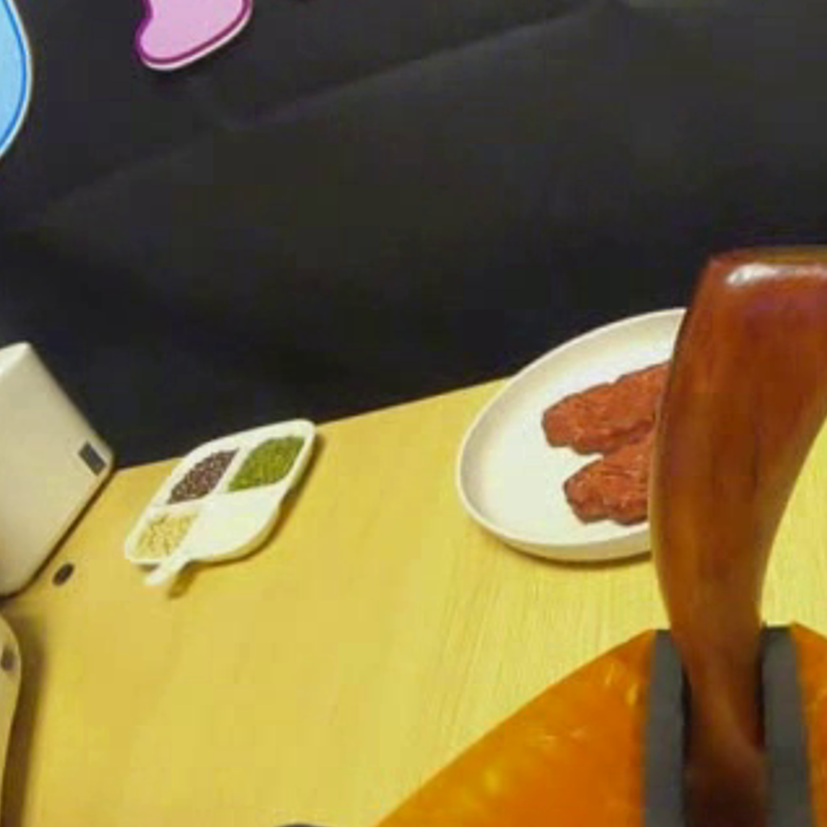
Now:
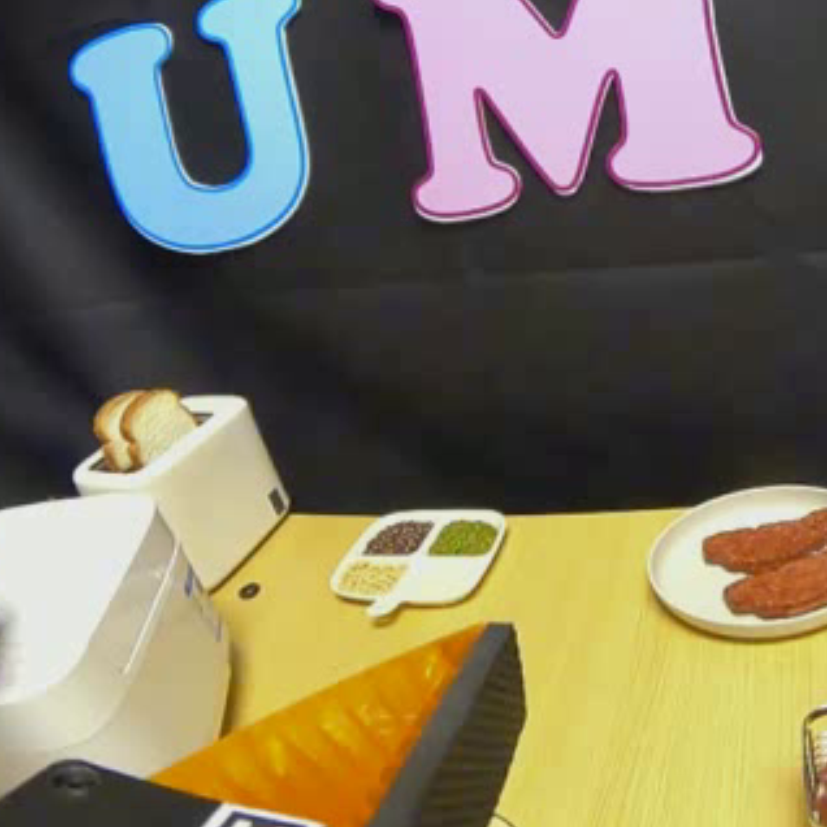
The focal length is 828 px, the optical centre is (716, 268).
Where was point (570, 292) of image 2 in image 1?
[344, 114]
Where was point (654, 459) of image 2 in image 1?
[500, 307]
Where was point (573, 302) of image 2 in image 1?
[352, 127]
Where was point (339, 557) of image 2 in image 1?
[141, 514]
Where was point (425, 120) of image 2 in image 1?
out of view
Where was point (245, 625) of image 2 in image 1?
[48, 617]
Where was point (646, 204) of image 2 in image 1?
out of view
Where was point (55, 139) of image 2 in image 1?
out of view
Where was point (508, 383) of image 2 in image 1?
[302, 255]
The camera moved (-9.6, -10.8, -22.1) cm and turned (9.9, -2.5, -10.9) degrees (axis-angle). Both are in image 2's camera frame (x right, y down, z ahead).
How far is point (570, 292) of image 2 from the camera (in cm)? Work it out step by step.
Same point in image 1: (344, 114)
Lens distortion: too large to triangulate
Depth by eye ≈ 84.0 cm
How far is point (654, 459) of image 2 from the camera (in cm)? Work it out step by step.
Same point in image 1: (500, 307)
Lens distortion: too large to triangulate
Depth by eye ≈ 89.6 cm
